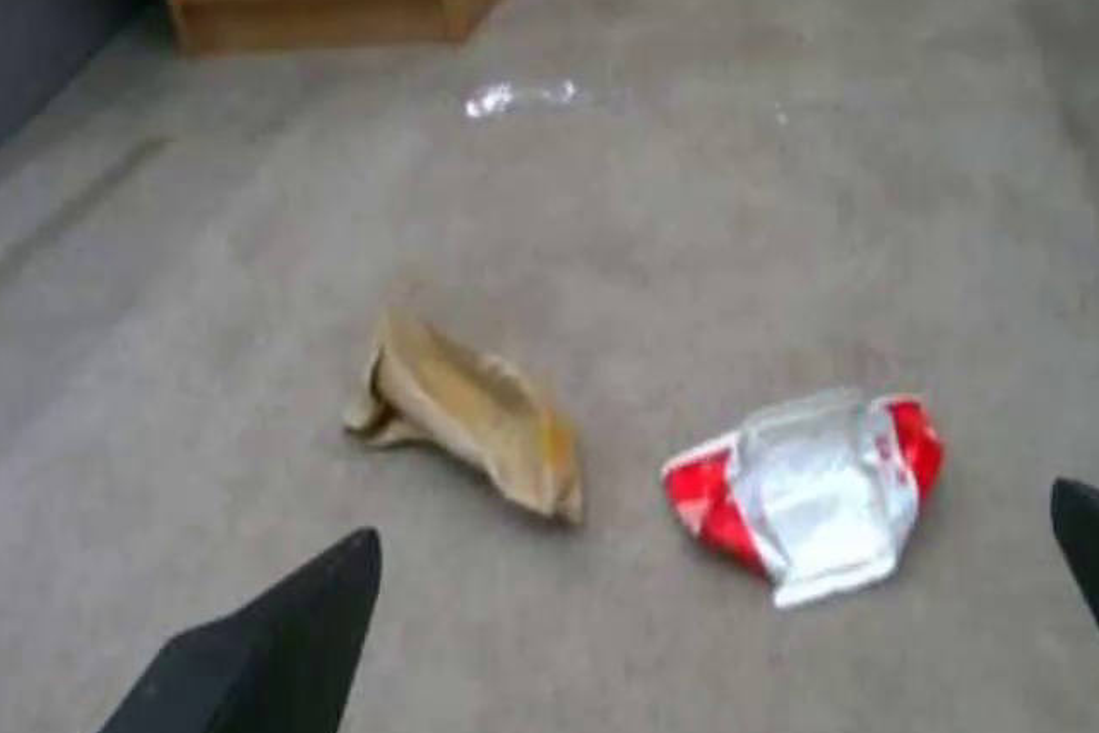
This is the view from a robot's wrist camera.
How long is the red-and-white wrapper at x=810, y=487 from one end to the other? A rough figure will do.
About 14cm, I think.

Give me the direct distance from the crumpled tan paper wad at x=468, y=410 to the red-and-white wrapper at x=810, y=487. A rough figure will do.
Close to 21cm.

